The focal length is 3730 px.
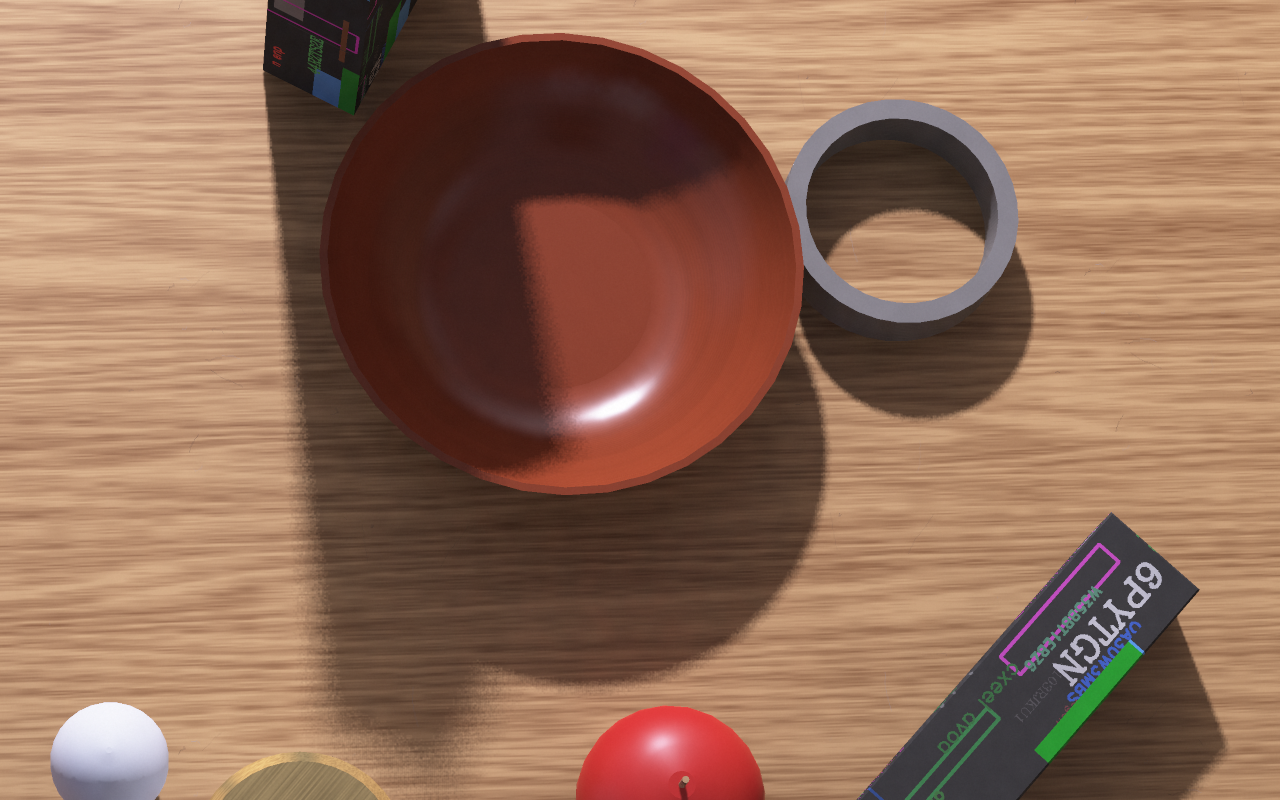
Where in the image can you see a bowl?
[561, 263]

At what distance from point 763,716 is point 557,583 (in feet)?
0.305

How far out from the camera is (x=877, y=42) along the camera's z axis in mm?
1494

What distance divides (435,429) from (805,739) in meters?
0.182

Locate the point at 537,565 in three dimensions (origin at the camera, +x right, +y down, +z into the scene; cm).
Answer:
(-3.9, 6.3, 141.6)

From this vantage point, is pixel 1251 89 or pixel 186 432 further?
pixel 1251 89

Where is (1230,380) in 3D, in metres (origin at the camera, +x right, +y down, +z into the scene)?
(0.233, -0.008, 1.472)

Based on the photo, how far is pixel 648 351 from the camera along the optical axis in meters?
1.441

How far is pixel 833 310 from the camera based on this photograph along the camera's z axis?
4.747 ft

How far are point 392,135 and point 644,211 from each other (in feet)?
0.346

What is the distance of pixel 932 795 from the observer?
4.498ft

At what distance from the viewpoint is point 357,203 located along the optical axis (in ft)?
4.643

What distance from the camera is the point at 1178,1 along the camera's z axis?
4.973 ft

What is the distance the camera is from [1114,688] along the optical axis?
1.392m

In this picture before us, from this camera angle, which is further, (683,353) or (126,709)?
(683,353)

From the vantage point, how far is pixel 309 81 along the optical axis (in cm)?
144.6

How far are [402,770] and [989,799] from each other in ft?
0.715
